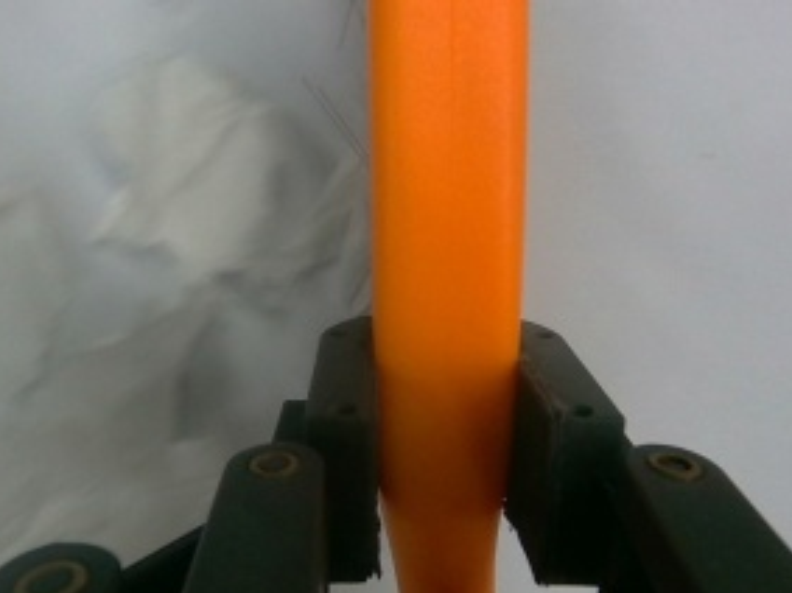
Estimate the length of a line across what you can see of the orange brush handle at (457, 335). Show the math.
Real size ≈ 2.0 cm
Edges: (376, 335), (516, 335)
Size in pixels = 516 − 376 = 140 px
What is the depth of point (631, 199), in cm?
16.6
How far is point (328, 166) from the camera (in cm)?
15.1
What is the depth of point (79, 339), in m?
0.144
